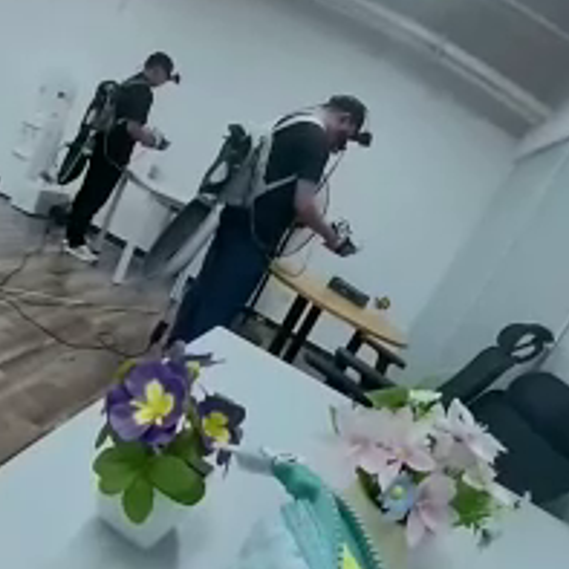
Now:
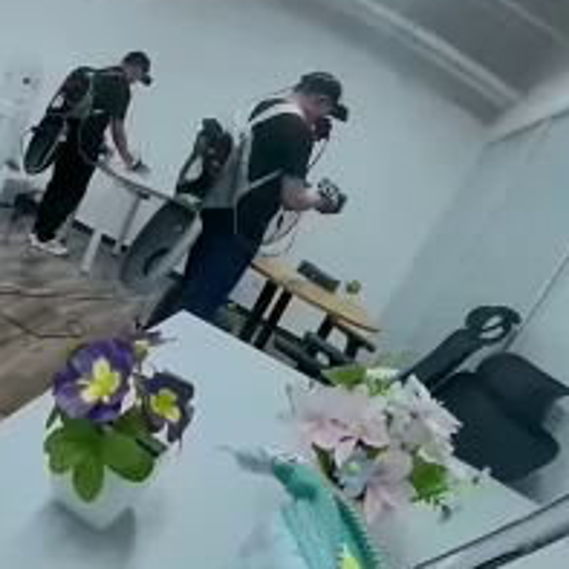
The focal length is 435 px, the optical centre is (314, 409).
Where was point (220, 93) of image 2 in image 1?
[246, 108]
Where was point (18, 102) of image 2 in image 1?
[52, 116]
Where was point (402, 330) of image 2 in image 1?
[433, 346]
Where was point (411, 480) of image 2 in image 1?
[454, 505]
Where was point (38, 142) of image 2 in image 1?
[72, 156]
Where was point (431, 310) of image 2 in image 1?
[462, 326]
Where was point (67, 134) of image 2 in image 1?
[94, 146]
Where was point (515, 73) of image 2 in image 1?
[545, 88]
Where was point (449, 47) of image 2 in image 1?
[478, 63]
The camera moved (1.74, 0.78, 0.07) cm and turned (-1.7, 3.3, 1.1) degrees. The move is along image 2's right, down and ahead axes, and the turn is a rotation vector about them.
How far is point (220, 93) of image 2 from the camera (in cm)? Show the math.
In image 1: (246, 108)
Lens distortion: too large to triangulate
Estimated depth ~ 302.3 cm
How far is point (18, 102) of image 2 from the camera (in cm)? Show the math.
In image 1: (52, 116)
Lens distortion: too large to triangulate
Estimated depth ~ 286.5 cm
